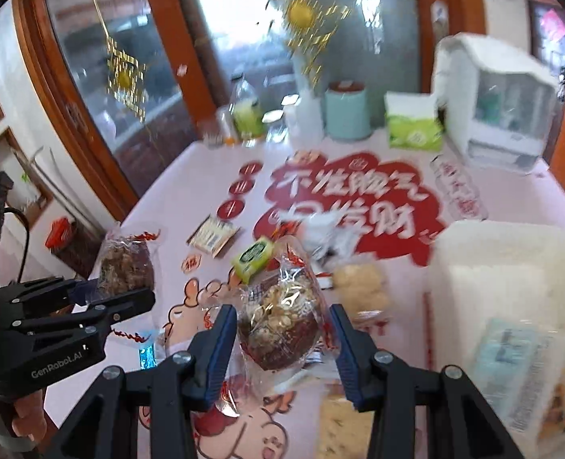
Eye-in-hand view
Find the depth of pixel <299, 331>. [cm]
10.3
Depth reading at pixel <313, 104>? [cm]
52.6
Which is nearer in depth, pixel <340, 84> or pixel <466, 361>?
pixel <466, 361>
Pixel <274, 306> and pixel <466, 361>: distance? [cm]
25.9
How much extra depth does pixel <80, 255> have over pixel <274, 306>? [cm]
92.0
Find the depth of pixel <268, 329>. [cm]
10.5
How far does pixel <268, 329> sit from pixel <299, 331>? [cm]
1.4
